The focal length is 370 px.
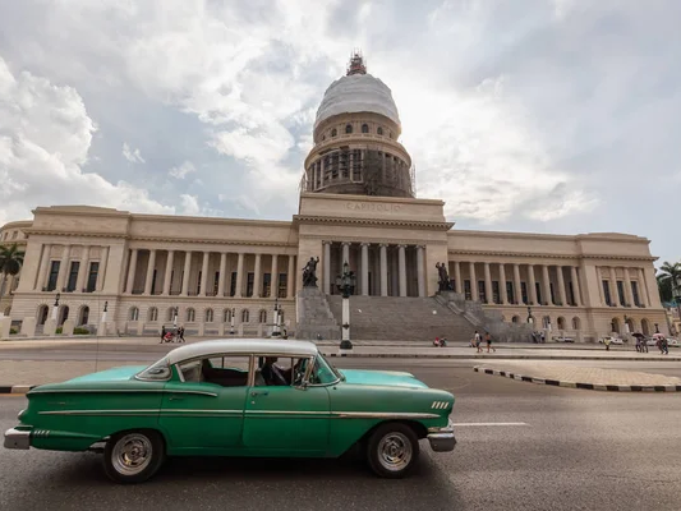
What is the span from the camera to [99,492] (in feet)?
11.8

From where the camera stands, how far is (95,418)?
385 cm

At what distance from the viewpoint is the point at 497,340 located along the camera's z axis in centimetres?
3332

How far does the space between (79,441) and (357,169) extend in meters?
58.7

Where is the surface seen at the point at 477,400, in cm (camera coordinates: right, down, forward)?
(310, 329, 849)

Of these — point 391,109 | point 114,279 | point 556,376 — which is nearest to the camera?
point 556,376

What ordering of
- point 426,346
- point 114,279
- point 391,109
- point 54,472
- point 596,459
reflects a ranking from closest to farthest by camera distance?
1. point 54,472
2. point 596,459
3. point 426,346
4. point 114,279
5. point 391,109

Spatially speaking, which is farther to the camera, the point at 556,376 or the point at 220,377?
the point at 556,376

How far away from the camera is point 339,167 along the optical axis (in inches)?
2401

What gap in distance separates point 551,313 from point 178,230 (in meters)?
53.3

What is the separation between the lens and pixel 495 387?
10.3m

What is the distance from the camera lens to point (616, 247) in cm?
5584

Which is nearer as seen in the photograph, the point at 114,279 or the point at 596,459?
the point at 596,459

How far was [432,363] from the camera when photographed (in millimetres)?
16125

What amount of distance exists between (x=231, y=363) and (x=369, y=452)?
73.6 inches

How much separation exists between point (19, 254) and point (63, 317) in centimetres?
1650

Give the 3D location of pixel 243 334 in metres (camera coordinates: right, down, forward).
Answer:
(-10.50, 8.49, 39.77)

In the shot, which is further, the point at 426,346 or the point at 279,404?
the point at 426,346

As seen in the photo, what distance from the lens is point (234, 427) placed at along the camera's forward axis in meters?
3.99

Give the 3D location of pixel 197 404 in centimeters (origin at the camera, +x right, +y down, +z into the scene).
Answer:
(-157, 163, 402)

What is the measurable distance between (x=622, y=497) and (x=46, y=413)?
6.02 m

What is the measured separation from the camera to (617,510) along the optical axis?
3.54 metres

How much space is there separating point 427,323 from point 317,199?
2282 centimetres
